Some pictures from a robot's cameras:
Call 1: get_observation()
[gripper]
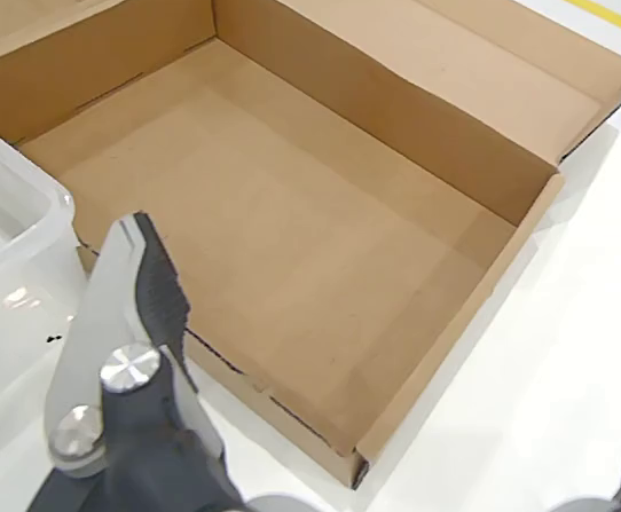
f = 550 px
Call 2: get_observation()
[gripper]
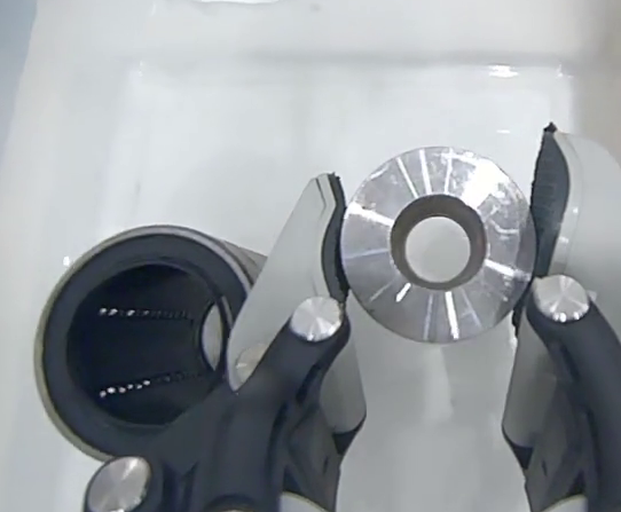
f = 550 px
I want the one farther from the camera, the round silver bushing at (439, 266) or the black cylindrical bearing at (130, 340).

black cylindrical bearing

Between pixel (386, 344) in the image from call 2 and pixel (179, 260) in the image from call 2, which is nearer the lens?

pixel (179, 260) in the image from call 2

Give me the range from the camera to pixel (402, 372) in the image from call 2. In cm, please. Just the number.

18.8

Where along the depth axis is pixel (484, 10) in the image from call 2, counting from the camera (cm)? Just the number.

16.2

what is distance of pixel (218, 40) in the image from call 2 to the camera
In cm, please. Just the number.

20.5

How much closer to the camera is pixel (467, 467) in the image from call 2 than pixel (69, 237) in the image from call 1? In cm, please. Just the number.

11.1

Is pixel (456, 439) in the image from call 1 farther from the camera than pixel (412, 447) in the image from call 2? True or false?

true

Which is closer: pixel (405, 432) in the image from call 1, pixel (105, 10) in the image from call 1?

pixel (405, 432) in the image from call 1

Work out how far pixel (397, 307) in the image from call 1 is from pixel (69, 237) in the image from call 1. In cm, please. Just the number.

18.3

